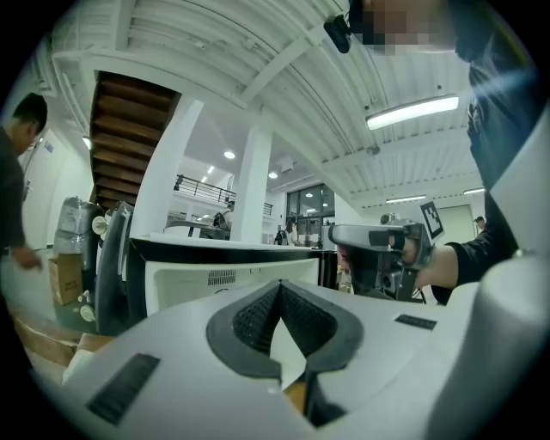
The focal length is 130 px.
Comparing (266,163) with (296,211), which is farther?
(296,211)

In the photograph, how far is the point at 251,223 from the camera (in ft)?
3.81

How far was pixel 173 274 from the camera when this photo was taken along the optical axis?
26.4 cm

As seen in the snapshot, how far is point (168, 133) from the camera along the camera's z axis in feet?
2.85

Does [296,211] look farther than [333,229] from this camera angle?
Yes

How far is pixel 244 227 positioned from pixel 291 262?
2.925ft

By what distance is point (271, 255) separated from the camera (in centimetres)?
23.2

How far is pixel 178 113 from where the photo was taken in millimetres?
905

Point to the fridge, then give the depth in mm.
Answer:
[226,276], 371 mm

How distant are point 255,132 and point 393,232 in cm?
162.0

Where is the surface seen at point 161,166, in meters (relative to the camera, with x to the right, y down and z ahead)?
(-1.025, -0.456, 0.880)

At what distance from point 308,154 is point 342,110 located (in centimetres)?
89.3

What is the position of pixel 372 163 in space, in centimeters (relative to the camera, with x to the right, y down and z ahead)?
(201.0, -113.2, 224.4)

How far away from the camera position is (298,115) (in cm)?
151.6

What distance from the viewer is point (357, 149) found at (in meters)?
1.94

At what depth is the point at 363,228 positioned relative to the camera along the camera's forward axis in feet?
0.50

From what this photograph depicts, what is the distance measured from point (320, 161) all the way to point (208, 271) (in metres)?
2.62

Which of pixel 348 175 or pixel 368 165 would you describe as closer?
pixel 368 165
